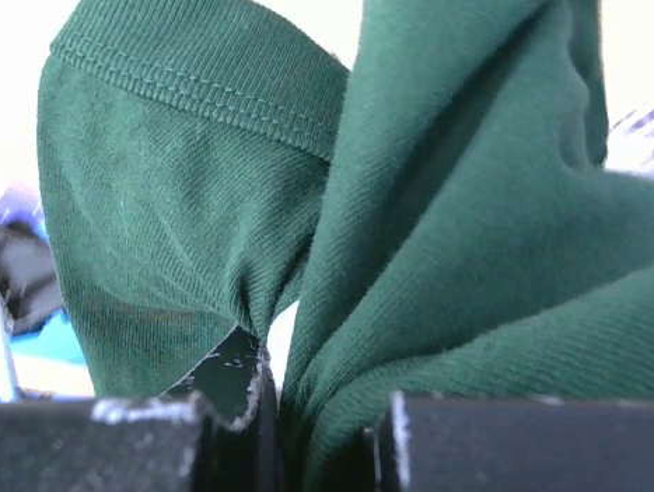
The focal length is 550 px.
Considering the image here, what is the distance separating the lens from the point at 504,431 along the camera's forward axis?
33mm

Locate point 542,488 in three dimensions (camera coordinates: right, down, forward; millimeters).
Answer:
(12, 14, 31)

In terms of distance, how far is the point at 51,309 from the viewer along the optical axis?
383 millimetres

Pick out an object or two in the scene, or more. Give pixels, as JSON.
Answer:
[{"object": "green cloth", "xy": [419, 168]}]

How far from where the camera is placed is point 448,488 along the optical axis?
0.032 m

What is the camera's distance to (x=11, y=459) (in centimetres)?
3.2

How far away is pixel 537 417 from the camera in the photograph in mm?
34

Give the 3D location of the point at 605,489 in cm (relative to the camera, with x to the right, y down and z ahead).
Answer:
(1.6, 1.4, 3.1)

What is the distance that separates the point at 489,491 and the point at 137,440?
21 millimetres

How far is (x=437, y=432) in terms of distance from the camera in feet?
0.111

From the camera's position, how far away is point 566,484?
3.1 cm

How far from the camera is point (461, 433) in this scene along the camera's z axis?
0.109 feet
